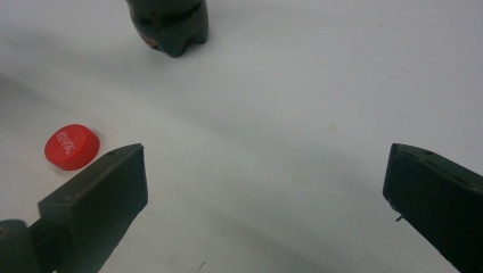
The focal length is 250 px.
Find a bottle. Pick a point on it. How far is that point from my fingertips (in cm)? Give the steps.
Where the fingertips would meet: pixel (260, 150), depth ~ 11.2 cm
Bottle: pixel (170, 21), depth ~ 18.3 cm
Ahead = object depth - fingertip depth = 18.3 - 11.2 = 7.1 cm
Right of the fingertips ~ -6.1 cm
Down from the fingertips ~ -9.2 cm
Distance = sqrt(ahead**2 + right**2 + down**2) = sqrt(7.1**2 + (-6.1)**2 + (-9.2)**2) = 13.1 cm
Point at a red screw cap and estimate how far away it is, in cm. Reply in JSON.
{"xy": [73, 145], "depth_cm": 15.8}
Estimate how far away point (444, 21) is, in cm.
21.3
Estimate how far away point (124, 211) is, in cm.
7.8
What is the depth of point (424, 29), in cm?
20.9
